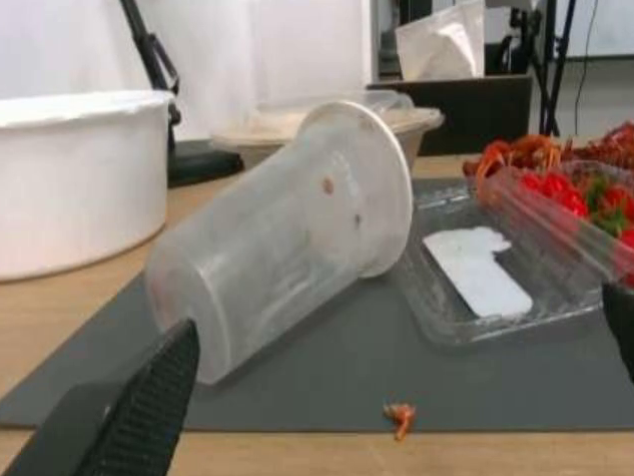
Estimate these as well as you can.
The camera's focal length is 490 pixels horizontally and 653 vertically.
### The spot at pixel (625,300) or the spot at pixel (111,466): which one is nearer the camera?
the spot at pixel (111,466)

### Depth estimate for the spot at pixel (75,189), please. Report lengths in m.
0.375 meters

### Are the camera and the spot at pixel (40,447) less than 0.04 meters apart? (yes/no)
no

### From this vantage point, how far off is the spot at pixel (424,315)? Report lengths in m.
0.261 meters

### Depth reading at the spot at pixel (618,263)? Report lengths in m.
0.252 meters

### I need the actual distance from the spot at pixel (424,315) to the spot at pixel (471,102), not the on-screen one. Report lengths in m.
0.464 meters

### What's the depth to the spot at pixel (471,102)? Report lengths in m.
0.664 meters

